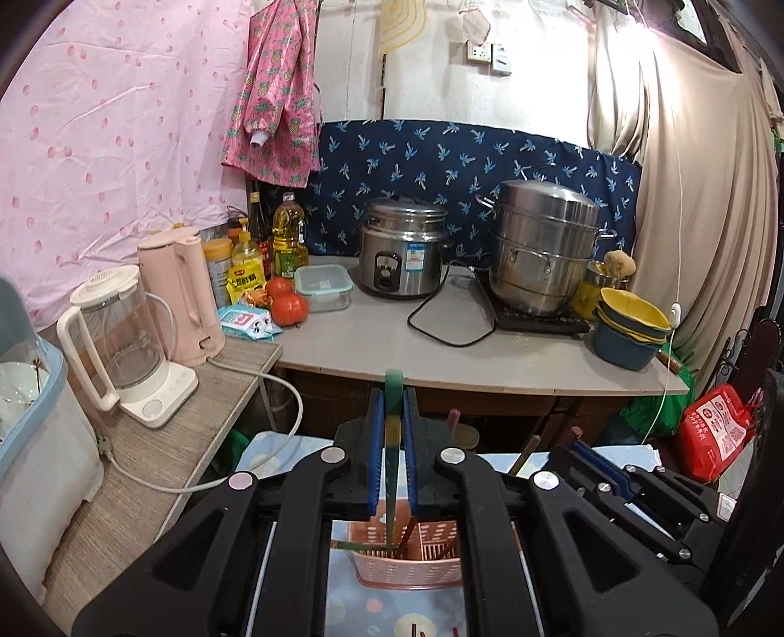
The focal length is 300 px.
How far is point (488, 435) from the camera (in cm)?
105.0
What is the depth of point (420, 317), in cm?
76.2
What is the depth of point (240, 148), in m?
0.693
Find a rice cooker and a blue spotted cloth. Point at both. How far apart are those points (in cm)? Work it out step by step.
Rice cooker: pixel (404, 248), depth ≈ 74.7 cm
Blue spotted cloth: pixel (445, 164), depth ≈ 88.2 cm
Offset across the image ≈ 35.3 cm
Depth offset = 88.2 - 74.7 = 13.5 cm
Total distance = sqrt(offset across the image^2 + depth offset^2) = sqrt(35.3^2 + 13.5^2) = 37.8 cm
